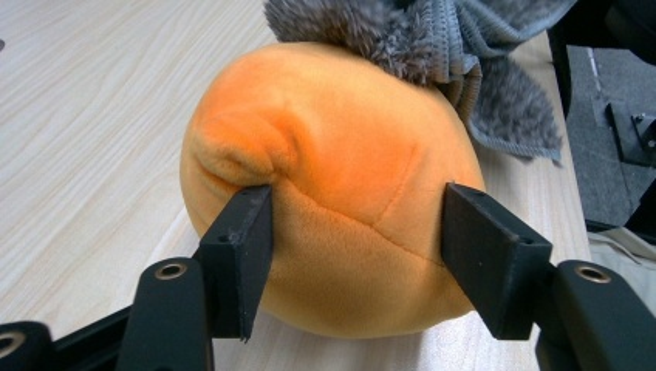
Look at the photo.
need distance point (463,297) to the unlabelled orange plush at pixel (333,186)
2.2 inches
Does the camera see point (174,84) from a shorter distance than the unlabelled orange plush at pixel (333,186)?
Nope
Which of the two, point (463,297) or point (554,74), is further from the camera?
Point (554,74)
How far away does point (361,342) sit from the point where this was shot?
6.1 inches
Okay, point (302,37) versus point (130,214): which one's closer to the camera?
Point (302,37)
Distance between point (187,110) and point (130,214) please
3.7 inches
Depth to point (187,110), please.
10.1 inches
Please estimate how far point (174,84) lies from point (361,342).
9.6 inches
